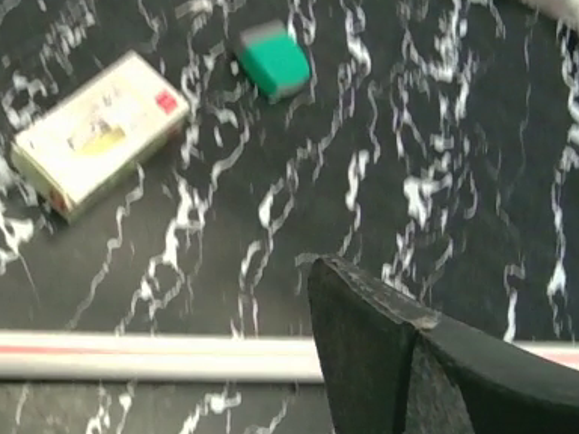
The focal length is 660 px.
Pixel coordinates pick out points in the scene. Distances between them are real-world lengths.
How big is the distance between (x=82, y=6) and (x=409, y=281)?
0.316 meters

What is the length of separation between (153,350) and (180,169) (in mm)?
135

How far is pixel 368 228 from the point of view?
0.499 meters

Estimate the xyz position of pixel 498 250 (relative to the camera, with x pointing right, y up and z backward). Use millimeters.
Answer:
(155, -25, -542)

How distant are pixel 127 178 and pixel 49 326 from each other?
4.50 inches

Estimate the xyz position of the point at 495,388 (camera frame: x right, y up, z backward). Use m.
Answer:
(0.022, -0.019, -0.080)

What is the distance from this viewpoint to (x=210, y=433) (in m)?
0.388

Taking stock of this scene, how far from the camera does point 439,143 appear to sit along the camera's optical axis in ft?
1.853

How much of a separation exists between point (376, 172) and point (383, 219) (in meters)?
0.039

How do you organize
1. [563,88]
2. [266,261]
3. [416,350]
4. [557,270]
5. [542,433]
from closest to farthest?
[542,433] < [416,350] < [266,261] < [557,270] < [563,88]

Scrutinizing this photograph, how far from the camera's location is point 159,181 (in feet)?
1.446

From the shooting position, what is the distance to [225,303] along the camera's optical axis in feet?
1.395

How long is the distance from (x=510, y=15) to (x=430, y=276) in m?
0.314

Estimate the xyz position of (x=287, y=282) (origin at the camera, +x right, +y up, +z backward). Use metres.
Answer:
(-0.004, -0.044, -0.451)

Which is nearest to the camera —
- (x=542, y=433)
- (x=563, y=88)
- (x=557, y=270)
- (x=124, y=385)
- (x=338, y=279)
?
(x=542, y=433)

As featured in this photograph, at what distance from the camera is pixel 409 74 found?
587mm

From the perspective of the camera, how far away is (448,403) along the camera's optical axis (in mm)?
89

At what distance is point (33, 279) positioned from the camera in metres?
0.376

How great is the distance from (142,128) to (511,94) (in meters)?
0.364

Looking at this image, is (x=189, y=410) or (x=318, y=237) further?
(x=318, y=237)

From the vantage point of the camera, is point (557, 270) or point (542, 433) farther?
point (557, 270)

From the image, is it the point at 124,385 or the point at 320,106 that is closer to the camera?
the point at 124,385

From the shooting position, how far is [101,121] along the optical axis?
400 mm
